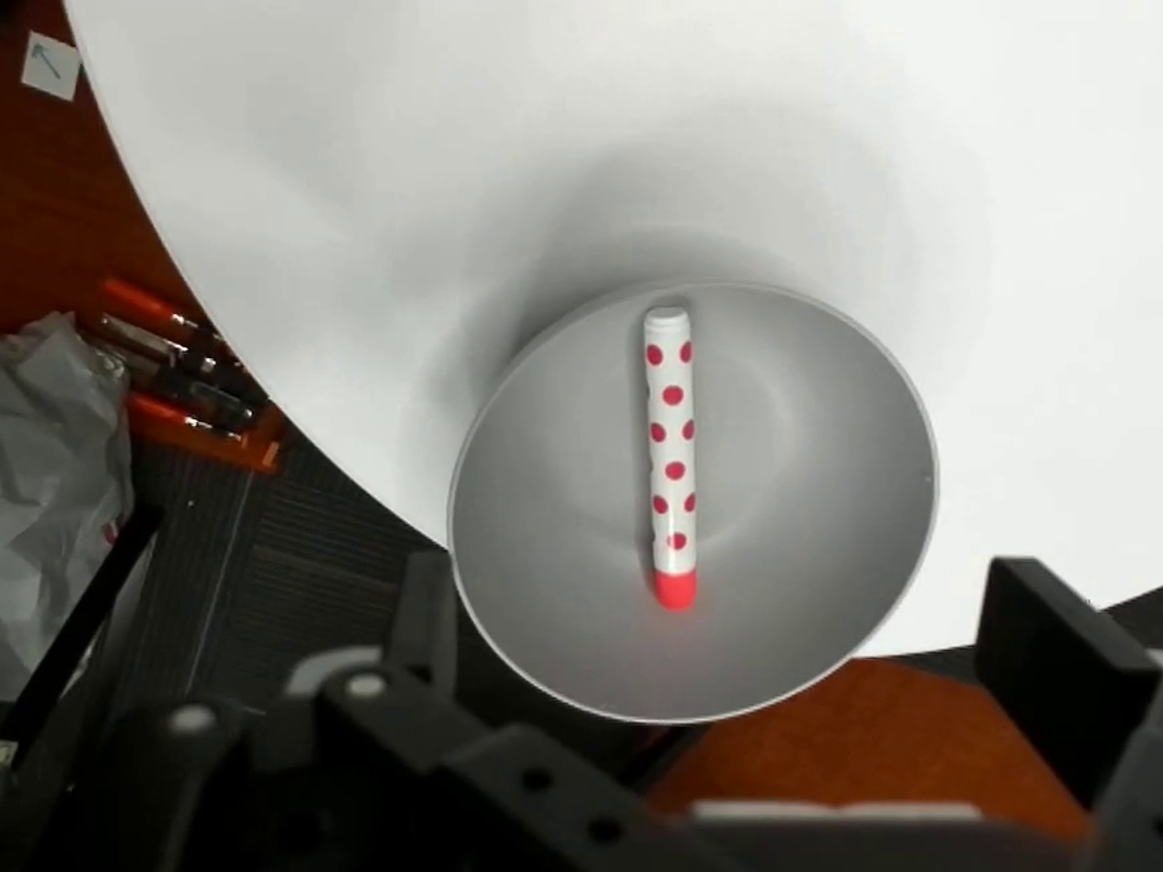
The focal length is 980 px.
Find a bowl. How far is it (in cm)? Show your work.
Position in the image: (816, 454)
Edge pixels: (692, 282), (692, 722)
Size in pixels = 722 - 282 = 440 px
Physical size: about 16.4 cm
Distance from the camera = focal length * physical size / size in pixels = 980 * 16.4 / 440 = 36.5 cm
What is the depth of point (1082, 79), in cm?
34.6
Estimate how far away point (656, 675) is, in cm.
38.0
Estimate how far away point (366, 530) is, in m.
1.25
